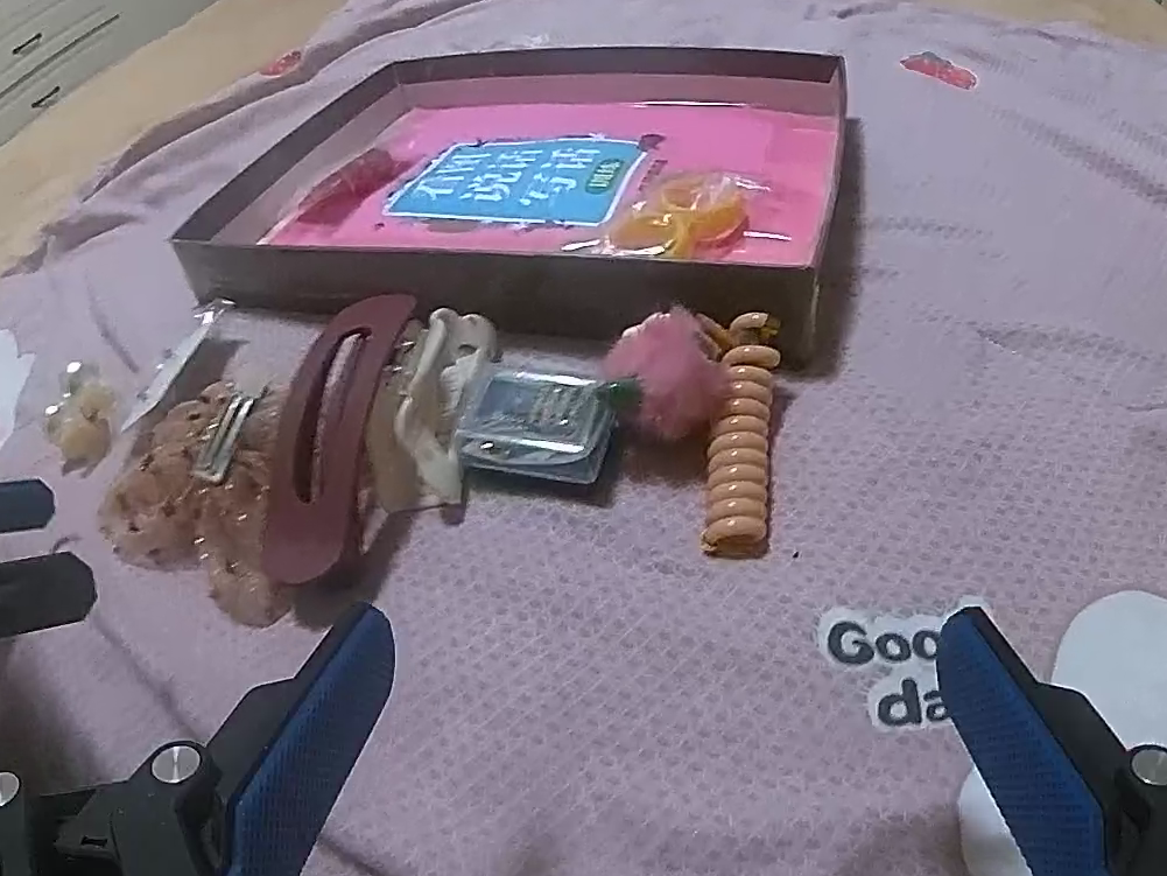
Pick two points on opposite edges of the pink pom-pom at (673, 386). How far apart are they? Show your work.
Actual size ~ 3.6 cm
Edges: (637, 325), (699, 430)
Size in pixels = sqrt((699 - 637)**2 + (430 - 325)**2) = 122 px
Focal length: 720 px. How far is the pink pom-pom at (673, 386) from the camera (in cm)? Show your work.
Distance from the camera = focal length * actual size / size in pixels = 720 * 3.6 / 122 = 21.2 cm
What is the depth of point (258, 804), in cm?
6.2
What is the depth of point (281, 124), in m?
0.445
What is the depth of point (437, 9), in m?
0.604
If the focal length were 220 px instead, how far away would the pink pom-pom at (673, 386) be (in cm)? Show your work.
Distance from the camera = focal length * actual size / size in pixels = 220 * 3.6 / 122 = 6.5 cm
